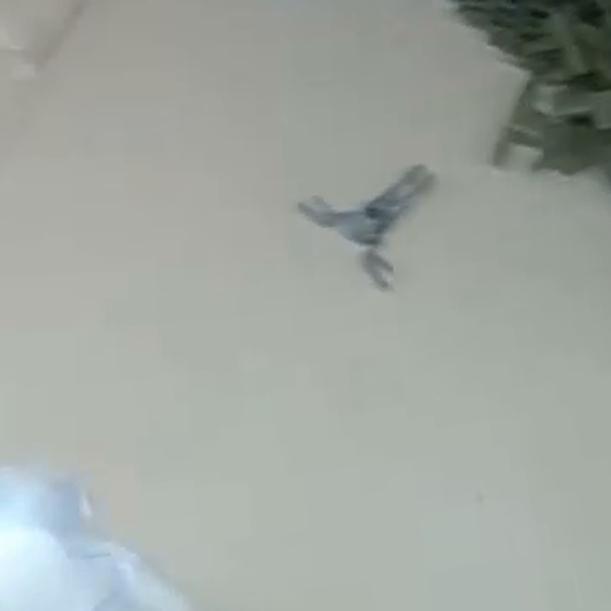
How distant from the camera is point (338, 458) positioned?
599 millimetres

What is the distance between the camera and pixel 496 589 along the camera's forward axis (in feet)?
1.890

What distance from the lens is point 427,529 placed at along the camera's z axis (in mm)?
590

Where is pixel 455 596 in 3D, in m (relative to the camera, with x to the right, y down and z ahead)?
(0.084, 0.161, 0.578)

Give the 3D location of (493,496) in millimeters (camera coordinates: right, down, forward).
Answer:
(108, 109, 591)

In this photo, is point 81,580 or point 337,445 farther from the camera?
point 337,445

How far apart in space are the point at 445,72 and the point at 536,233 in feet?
0.433

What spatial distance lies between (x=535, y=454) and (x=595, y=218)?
0.148 m

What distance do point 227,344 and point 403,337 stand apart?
104mm

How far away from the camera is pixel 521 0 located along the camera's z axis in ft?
2.171

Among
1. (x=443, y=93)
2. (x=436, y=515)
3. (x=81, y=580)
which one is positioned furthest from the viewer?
(x=443, y=93)

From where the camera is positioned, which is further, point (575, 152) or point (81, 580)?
point (575, 152)

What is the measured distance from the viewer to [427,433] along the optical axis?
1.971 feet

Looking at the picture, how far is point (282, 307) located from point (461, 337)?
0.356ft

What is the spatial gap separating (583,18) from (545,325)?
19.9cm

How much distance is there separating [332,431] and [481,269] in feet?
0.438

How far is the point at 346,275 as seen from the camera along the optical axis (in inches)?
24.31

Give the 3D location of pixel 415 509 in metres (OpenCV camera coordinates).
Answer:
(0.063, 0.116, 0.593)

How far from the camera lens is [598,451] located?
585mm

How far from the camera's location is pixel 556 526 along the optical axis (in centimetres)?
58.0

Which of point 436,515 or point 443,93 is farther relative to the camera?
point 443,93

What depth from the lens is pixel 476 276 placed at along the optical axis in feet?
2.035

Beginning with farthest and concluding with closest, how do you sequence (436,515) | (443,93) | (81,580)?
(443,93)
(436,515)
(81,580)
